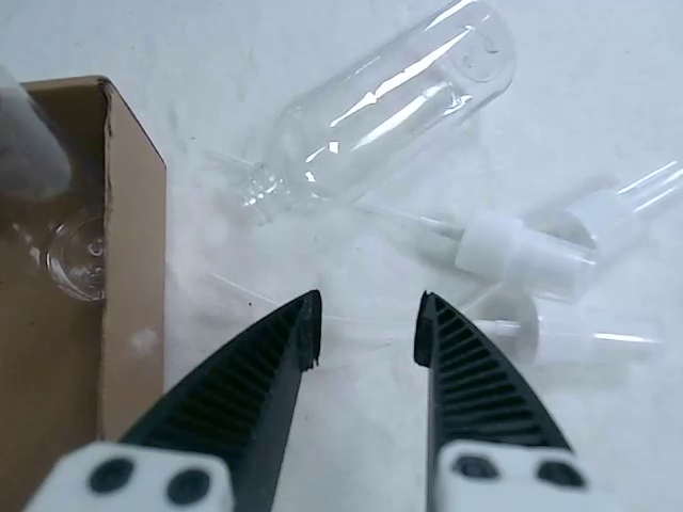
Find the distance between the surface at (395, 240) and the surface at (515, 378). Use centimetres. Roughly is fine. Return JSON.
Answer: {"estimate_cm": 10}
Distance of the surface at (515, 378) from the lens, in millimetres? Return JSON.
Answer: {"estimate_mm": 98}
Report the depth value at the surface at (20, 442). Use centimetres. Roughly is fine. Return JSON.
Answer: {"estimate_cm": 16}
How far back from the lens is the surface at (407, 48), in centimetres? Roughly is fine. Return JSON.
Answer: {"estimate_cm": 22}
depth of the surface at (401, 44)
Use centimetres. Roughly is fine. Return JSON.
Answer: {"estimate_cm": 22}
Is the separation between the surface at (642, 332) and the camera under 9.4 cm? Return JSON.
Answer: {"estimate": false}
